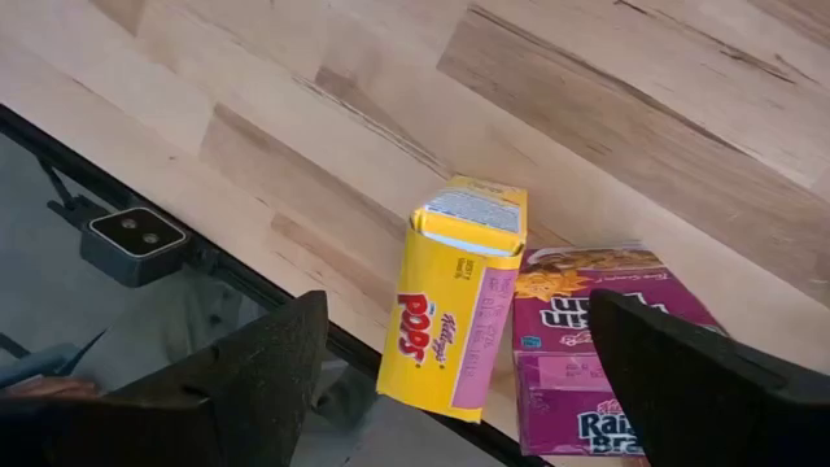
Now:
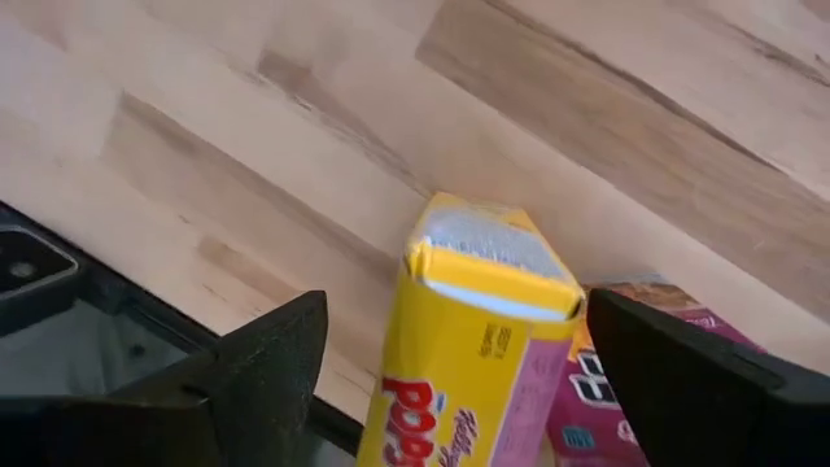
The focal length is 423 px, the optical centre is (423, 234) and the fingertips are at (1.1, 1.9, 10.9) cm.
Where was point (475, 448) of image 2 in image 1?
[455, 339]
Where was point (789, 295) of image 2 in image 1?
[758, 261]
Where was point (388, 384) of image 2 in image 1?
[401, 299]
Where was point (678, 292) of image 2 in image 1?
[650, 256]
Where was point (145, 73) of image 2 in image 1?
[233, 88]
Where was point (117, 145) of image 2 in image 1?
[212, 143]
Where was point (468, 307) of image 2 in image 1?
[447, 247]
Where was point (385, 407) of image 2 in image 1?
[399, 314]
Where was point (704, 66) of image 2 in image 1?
[679, 68]
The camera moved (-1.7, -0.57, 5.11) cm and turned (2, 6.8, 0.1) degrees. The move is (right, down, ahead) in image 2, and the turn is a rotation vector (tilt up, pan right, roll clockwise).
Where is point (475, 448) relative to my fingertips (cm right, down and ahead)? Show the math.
In image 1: (455, 339)
Lens distortion: small
With the camera's turn undone = (455, 339) rotated by (-2, -6.8, -0.1) degrees = (405, 355)
Parallax in y = 355 − 448 = -93 px
Pixels from centre = 355 − 234 = 121 px
Depth = (focal length × move down − pixels from centre × move ahead) ÷ parallax = (423 × (-0.57) − 121 × 5.11) ÷ (-93) = (-241.11 − 618.31) ÷ (-93) = -859.42 ÷ (-93) = 9.2 cm
Right of the camera = (x − centre x) × depth ÷ focal length = (475 − 423) × 9.2 ÷ 423 = 1.1 cm
Down from the camera = (y − centre y) × depth ÷ focal length = (448 − 234) × 9.2 ÷ 423 = 4.7 cm
Offset = (right, down, depth) − fingertips = (1.1, 4.7, 9.2) − (1.1, 1.9, 10.9) = (0.0, 2.8, -1.7) cm
Would closing now pinch that exact spot? no
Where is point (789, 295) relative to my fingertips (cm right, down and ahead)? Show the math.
In image 1: (758, 261)
Lens distortion: small
With the camera's turn undone = (758, 261) rotated by (-2, -6.8, -0.1) degrees = (684, 273)
Parallax in x = 684 − 789 = -105 px
Pixels from centre = 684 − 423 = 261 px
Depth = (focal length × move right − pixels from centre × move ahead) ÷ parallax = (423 × (-1.7) − 261 × 5.11) ÷ (-105) = (-719.1 − 1333.71) ÷ (-105) = -2052.81 ÷ (-105) = 19.6 cm
Right of the camera ≈ 17.2 cm
Down from the camera ≈ 2.8 cm
Offset = (right, down, depth) − fingertips = (17.2, 2.8, 19.6) − (1.1, 1.9, 10.9) = (16.1, 0.9, 8.7) cm
Would closing now pinch that exact spot? no
